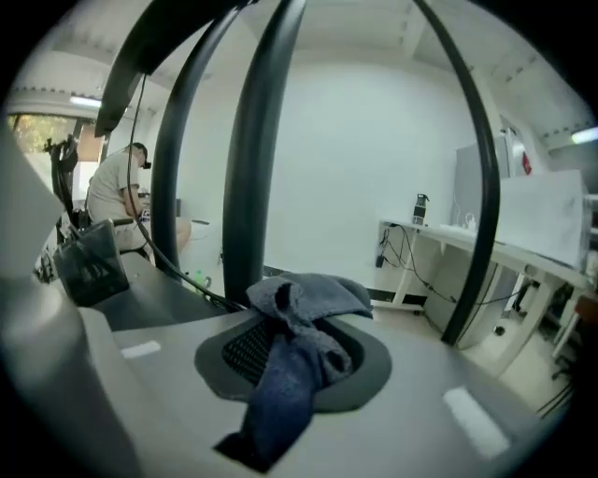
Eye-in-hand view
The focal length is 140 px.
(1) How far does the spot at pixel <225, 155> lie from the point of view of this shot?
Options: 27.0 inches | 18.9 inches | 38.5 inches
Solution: 38.5 inches
